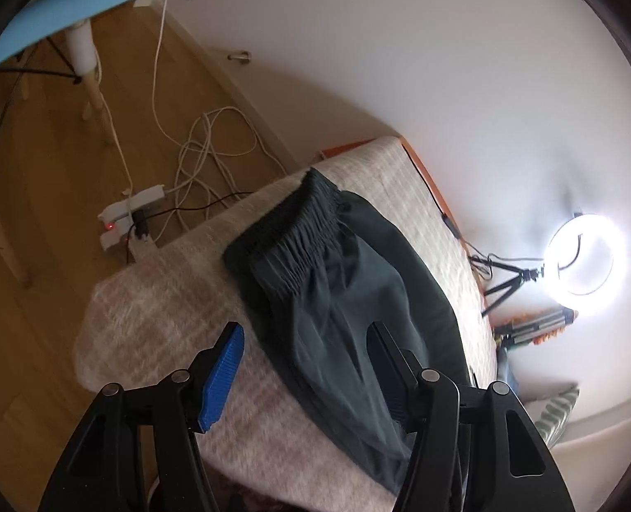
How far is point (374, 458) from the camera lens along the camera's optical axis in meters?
0.160

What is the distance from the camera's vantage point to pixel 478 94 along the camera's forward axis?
0.381 meters

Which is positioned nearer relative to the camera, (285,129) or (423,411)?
(423,411)

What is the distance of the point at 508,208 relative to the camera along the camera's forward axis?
482 millimetres

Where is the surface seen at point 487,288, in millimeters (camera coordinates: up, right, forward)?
(-94, 517, 635)

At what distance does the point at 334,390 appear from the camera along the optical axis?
0.141m

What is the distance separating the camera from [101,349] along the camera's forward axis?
86 millimetres

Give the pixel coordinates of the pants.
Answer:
(343,288)

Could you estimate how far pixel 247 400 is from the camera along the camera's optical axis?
12.5cm

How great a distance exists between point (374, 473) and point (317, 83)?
2.397ft

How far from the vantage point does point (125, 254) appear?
0.366 meters

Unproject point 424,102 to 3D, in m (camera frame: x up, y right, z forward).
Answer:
(0.342, 0.246, 0.456)

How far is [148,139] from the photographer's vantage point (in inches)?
17.26

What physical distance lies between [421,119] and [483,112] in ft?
0.492

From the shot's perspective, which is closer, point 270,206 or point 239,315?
point 239,315

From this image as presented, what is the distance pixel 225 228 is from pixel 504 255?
2.238ft

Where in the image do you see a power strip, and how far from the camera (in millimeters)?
(121, 226), 344 millimeters

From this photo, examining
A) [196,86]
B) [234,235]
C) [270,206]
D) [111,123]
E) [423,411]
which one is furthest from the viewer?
[196,86]

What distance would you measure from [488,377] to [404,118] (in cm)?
68.2
